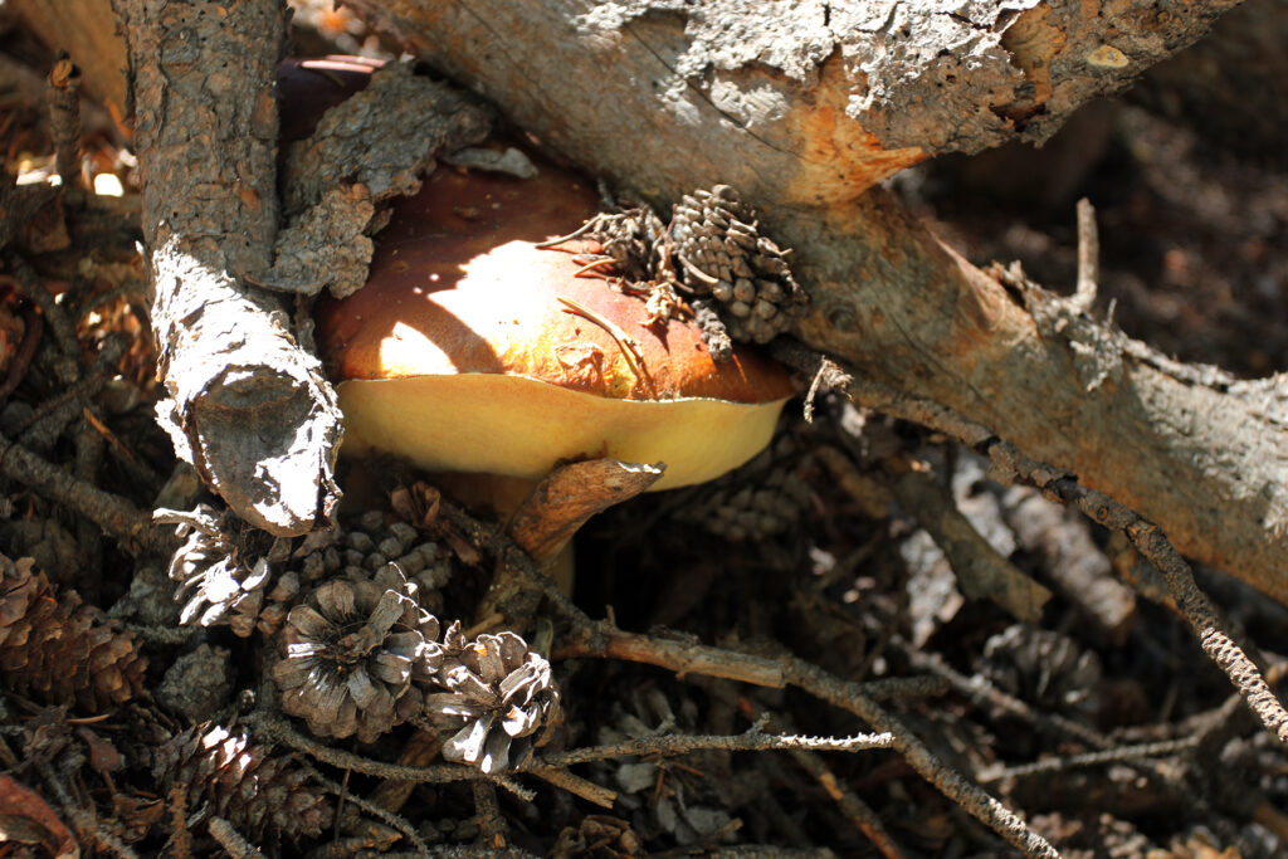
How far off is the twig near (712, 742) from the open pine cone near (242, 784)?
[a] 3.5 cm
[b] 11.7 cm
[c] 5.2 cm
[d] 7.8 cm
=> [b]
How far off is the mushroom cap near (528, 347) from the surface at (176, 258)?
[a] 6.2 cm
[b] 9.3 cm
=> [b]
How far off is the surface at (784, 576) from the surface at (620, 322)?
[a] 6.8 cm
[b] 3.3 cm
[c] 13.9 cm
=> [c]
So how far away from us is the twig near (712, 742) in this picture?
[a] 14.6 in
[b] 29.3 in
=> [a]
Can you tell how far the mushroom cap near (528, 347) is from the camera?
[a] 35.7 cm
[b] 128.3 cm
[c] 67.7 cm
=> [a]
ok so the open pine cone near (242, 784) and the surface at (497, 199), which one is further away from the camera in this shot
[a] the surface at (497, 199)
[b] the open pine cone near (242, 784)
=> [a]
